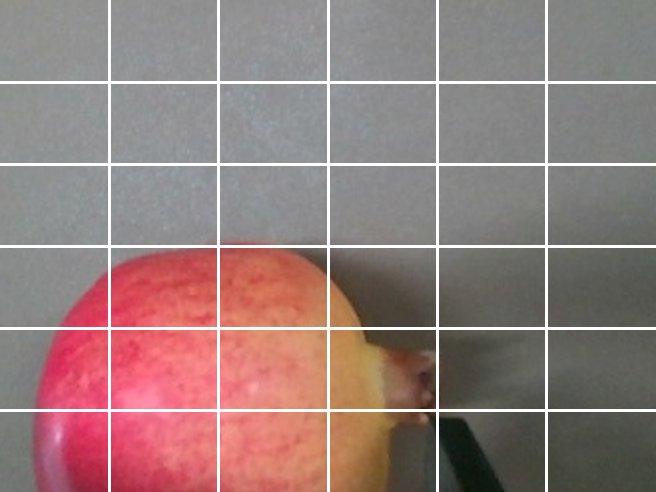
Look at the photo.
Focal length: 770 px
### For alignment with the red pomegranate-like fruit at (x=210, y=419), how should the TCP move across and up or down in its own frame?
0.1 inches to the right, 0.6 inches up

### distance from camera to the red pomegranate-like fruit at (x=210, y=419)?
5.3 inches

